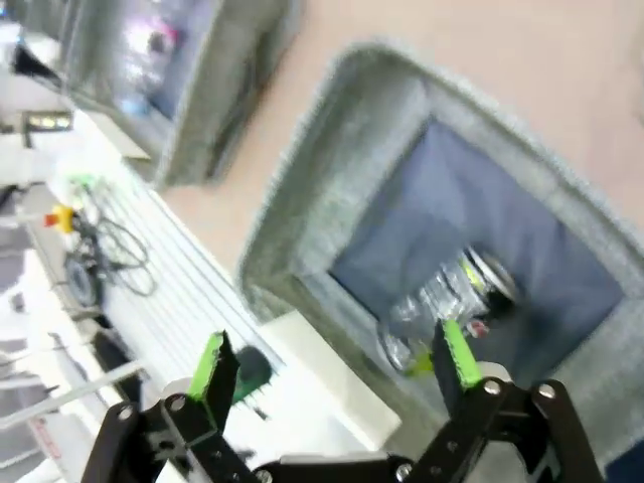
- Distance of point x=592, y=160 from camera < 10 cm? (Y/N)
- N
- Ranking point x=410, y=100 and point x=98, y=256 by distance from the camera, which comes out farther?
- Point x=98, y=256
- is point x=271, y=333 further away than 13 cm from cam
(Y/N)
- Y
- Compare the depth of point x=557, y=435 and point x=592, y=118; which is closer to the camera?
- Point x=557, y=435
